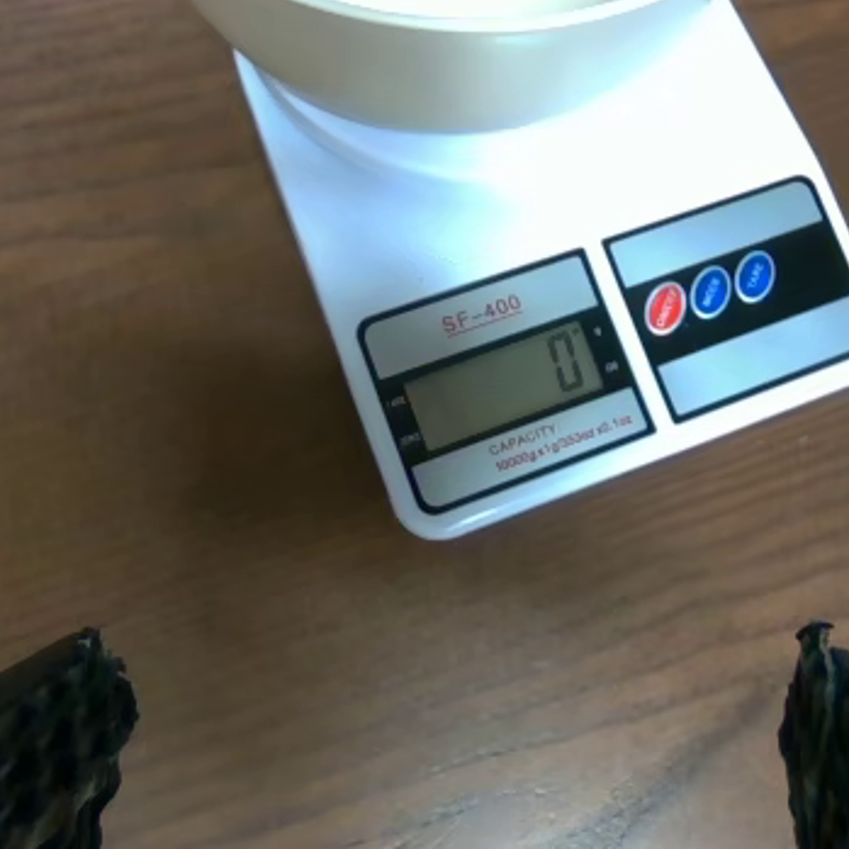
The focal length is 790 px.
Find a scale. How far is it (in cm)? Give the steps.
Position in the image: (589, 276)
Edges: (322, 306), (801, 129)
Apparent span = sqrt((801 - 322)^2 + (306 - 129)^2) = 511 px
Physical span ≈ 15.1 cm
Distance from the camera = focal length * physical span / apparent span = 790 * 15.1 / 511 = 23.3 cm
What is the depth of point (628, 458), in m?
0.216
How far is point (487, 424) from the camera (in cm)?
21.3
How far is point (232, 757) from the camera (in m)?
0.203
